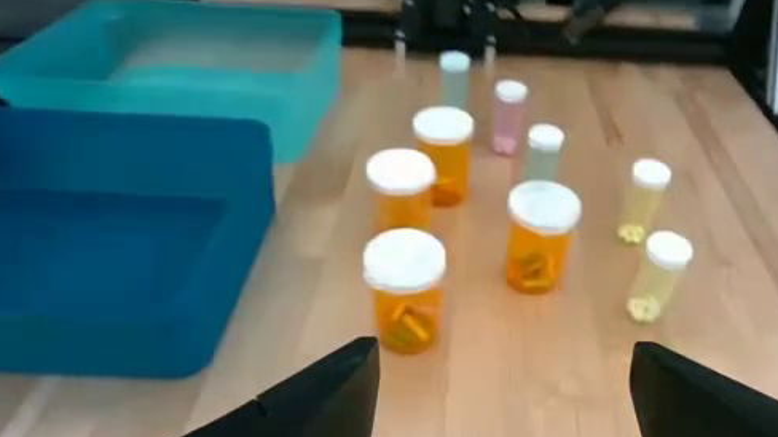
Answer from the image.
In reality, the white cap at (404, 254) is 0.04 metres wide.
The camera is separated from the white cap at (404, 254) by 0.29 metres.
